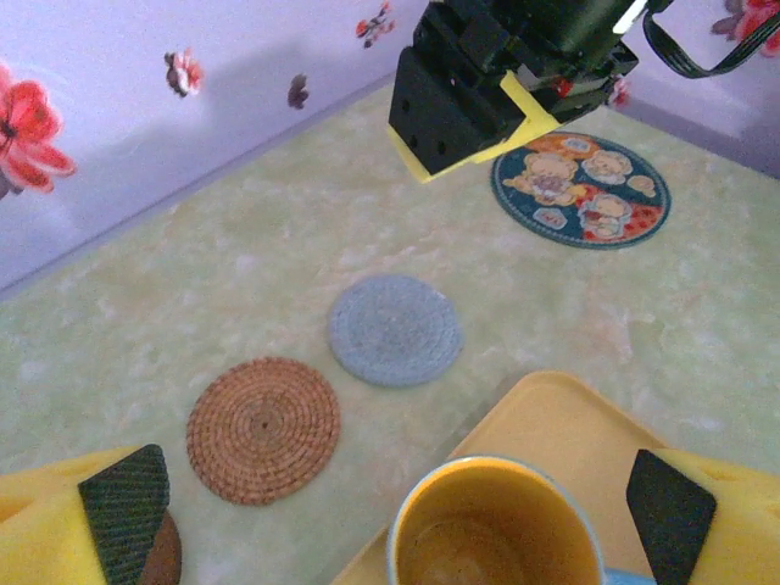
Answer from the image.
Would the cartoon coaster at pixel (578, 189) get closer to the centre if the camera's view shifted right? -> yes
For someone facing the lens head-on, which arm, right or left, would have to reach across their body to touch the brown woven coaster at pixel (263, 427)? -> left
